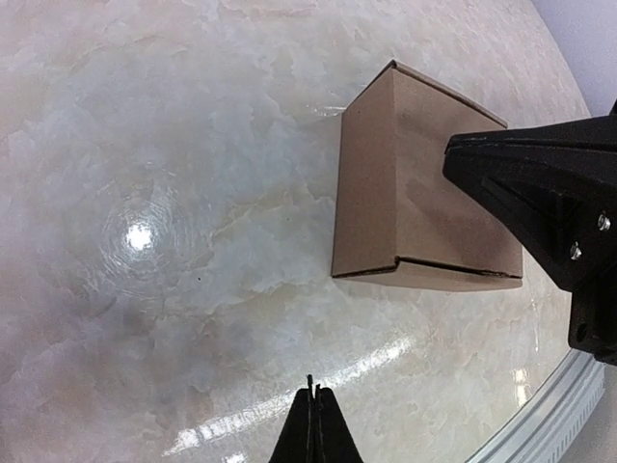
Prompt: Check whether the distance from the camera to the spot at pixel (468,252) exceeds 80 mm.
Response: yes

Prompt: Along the viewing direction, how far away is the counter at (146,116)? Use a full sentence.
Response: The counter at (146,116) appears at a camera distance of 169 mm.

Prompt: how far apart the spot at pixel (306,34) and the counter at (146,116)
Reply in plain English.
Response: Straight-line distance, the spot at pixel (306,34) to the counter at (146,116): 132 mm.

Prompt: Which sits further from the lens, the spot at pixel (42,144) or the spot at pixel (306,34)? Use a full sentence.
Response: Comparing the spot at pixel (306,34) with the spot at pixel (42,144), the object at greater depth is the spot at pixel (306,34).

Prompt: What's the depth to the spot at pixel (502,441)? Tell me briefly.
Response: The spot at pixel (502,441) sits 230 mm from the camera.

Prompt: checking depth order, the spot at pixel (517,304) or the spot at pixel (238,272) nearer the camera? Use a full sentence.
Response: Between the spot at pixel (517,304) and the spot at pixel (238,272), the one closer to the camera is the spot at pixel (238,272).

Prompt: How far would I have to move to get from the spot at pixel (40,385) to the spot at pixel (517,304) in a straight line? Use a full sentence.
Response: Measured point to point, the spot at pixel (40,385) and the spot at pixel (517,304) are 349 mm apart.

